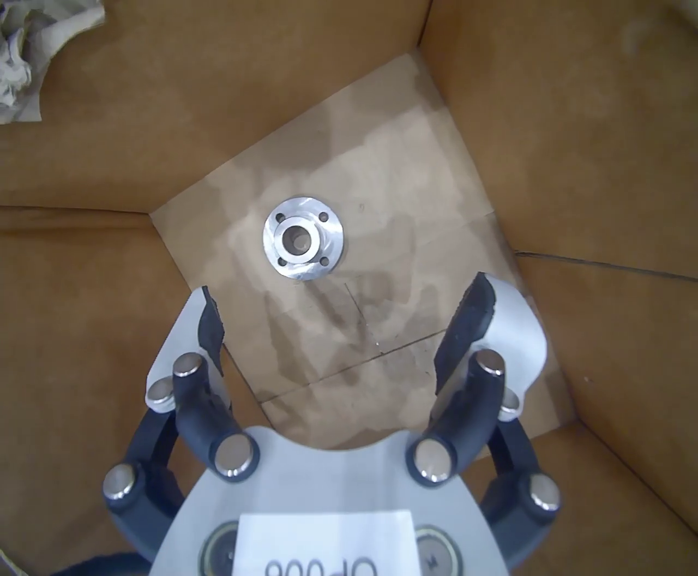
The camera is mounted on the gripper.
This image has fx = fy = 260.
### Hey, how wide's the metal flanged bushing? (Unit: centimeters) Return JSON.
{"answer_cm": 5.6}

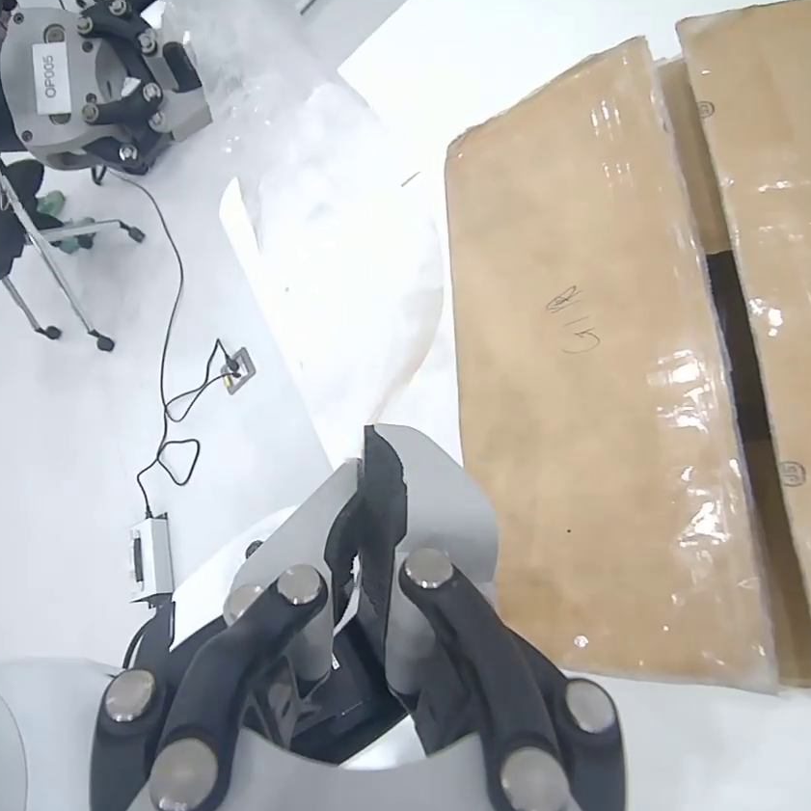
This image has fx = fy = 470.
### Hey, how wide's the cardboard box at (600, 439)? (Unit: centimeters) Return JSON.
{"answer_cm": 11.8}

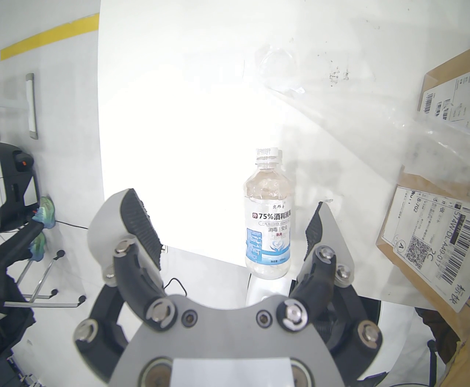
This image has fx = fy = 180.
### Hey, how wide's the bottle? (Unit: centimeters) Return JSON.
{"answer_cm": 6.0}

